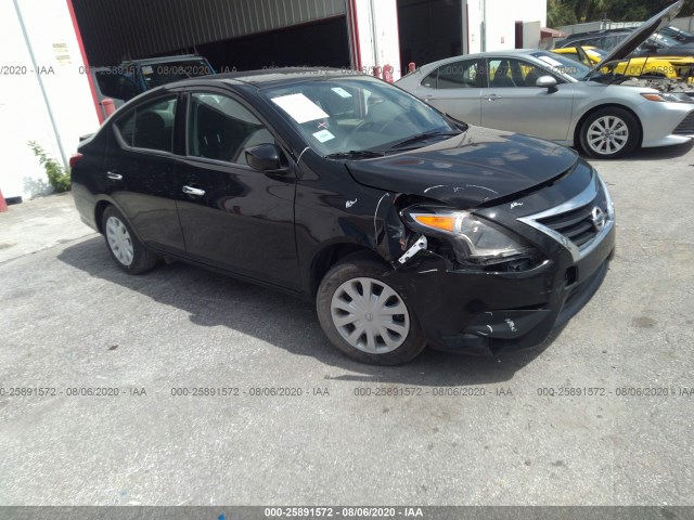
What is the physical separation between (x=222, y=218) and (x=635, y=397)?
2.67m

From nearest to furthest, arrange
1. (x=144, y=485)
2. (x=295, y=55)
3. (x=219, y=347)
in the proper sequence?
1. (x=144, y=485)
2. (x=219, y=347)
3. (x=295, y=55)

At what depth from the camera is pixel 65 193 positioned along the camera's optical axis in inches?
322

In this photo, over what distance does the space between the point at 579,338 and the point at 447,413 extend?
1057 mm

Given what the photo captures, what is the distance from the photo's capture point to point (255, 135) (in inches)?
139

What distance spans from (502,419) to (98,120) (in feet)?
26.1

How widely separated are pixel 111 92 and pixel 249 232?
8.11 meters

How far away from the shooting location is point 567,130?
7477 millimetres

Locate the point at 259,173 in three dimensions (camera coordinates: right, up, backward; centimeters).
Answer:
(-55, 54, -346)

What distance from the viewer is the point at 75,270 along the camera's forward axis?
526 centimetres

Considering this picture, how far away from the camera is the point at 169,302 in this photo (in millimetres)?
4363

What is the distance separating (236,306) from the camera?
416 centimetres

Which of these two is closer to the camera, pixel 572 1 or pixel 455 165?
pixel 455 165

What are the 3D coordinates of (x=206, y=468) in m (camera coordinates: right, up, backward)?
(-0.66, -0.98, -2.58)

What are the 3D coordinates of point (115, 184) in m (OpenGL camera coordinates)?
(-1.92, 0.63, -4.55)

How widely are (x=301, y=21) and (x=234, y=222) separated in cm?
1313

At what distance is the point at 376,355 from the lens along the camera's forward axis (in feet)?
10.4

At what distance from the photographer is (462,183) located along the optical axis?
2.84 metres

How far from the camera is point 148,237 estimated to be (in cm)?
451

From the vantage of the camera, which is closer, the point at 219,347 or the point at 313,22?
the point at 219,347

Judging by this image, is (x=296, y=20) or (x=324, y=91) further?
(x=296, y=20)

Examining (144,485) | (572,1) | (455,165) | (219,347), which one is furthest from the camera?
(572,1)

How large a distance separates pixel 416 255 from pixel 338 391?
895 millimetres
